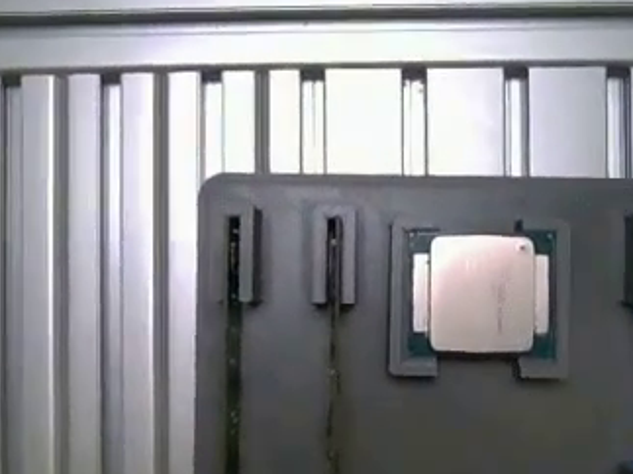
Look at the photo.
Q1. The ram near (332,402) — depth in cm?
A1. 28.5

Q2. Can you tell how far the processor near (483,292) is from the camera in cm?
A2. 27.7

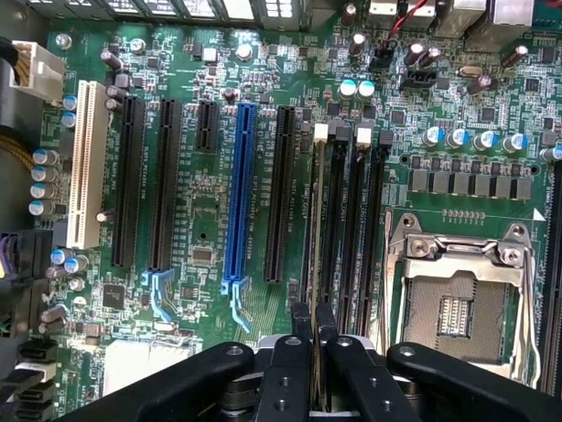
Q3. The spot at (552,327) — depth in cm?
A3. 18.1

Q4. Can you tell how far the green motherboard near (200,231) is from the camera in cm?
A4. 19.3

